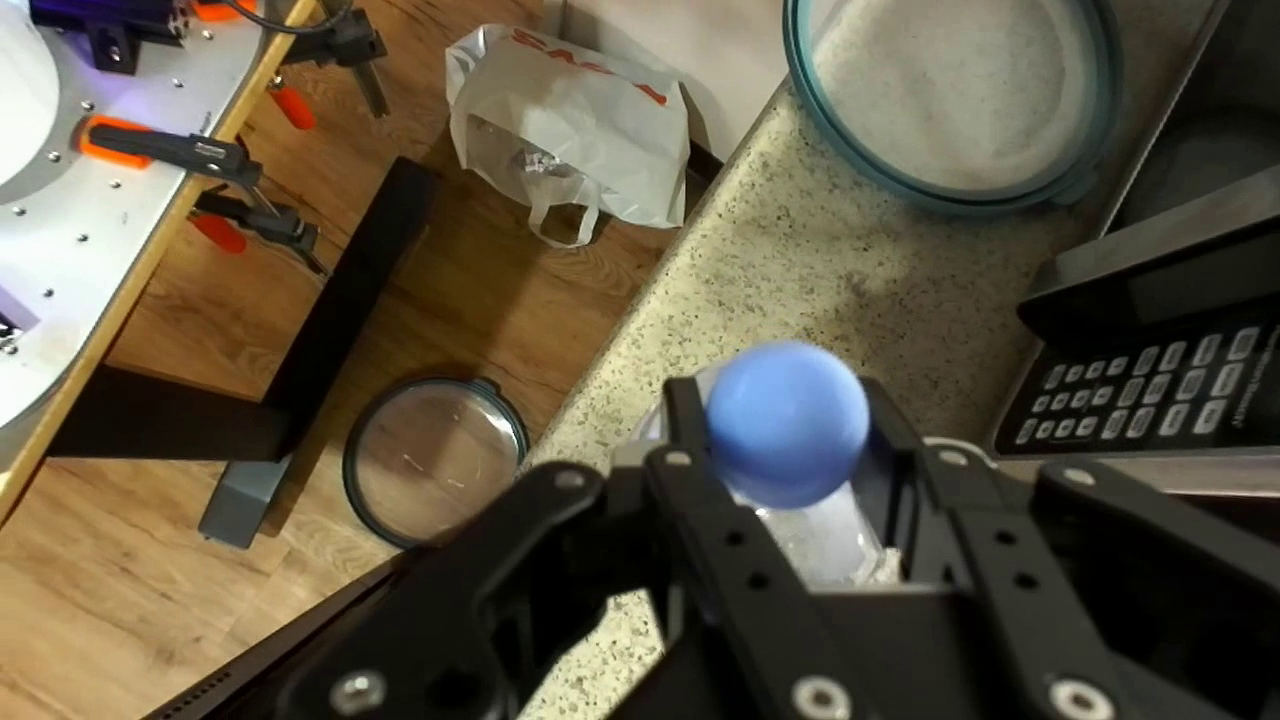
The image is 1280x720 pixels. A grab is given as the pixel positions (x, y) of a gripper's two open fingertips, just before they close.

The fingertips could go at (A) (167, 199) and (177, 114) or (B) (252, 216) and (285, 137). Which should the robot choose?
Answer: A

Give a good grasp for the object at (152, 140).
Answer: [[149, 190], [197, 122]]

